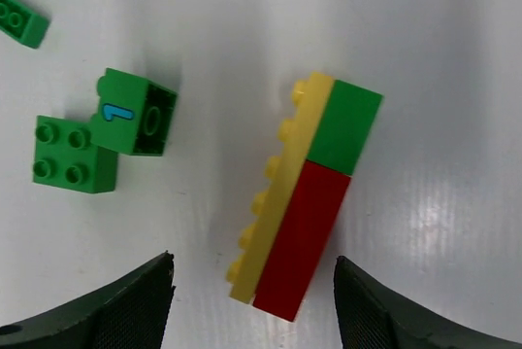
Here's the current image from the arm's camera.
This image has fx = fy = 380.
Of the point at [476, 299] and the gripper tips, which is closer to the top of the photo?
The gripper tips
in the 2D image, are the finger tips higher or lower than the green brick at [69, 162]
Lower
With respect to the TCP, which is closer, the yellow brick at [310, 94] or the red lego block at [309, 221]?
The red lego block
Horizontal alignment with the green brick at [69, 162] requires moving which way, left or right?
Left
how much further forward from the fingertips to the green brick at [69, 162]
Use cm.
4.7 centimetres
